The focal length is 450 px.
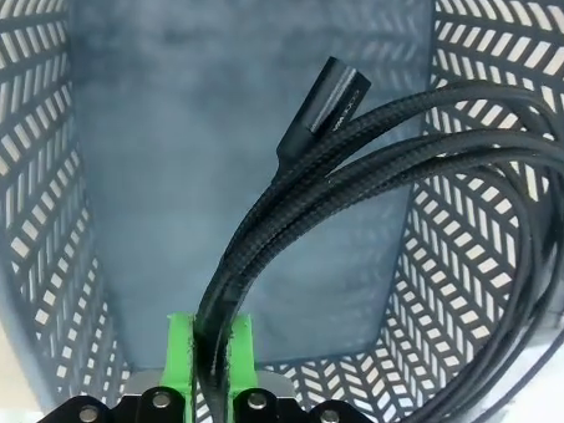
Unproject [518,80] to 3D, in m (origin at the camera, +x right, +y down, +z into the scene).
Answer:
(0.106, -0.058, 0.177)

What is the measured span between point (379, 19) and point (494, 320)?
170 mm

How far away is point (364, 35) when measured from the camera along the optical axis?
23.5 centimetres

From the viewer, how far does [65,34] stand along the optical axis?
19.7 centimetres

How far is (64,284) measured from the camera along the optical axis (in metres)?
0.197

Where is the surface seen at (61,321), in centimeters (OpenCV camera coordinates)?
(-10.1, 5.1, 18.8)

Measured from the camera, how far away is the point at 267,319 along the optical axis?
12.69 inches

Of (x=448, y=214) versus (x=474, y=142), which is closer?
(x=474, y=142)

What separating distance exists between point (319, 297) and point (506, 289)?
0.488ft

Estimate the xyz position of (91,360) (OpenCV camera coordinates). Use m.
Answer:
(-0.106, 0.084, 0.230)

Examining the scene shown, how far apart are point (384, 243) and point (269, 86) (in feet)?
0.442

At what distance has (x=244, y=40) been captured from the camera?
8.90 inches

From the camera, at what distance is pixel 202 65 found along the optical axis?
229 millimetres

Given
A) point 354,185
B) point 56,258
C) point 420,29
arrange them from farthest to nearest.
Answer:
point 420,29, point 56,258, point 354,185

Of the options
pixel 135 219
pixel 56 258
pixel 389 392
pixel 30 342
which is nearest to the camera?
pixel 30 342

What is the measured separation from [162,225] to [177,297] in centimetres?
5.8

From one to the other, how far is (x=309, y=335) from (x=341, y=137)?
0.245 meters

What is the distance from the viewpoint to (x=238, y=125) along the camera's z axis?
248 millimetres

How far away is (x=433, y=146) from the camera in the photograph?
0.394 ft

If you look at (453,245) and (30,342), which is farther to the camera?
(453,245)

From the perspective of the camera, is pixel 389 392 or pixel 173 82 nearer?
pixel 173 82

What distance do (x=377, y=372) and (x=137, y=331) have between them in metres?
0.185

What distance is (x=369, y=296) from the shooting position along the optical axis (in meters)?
0.327
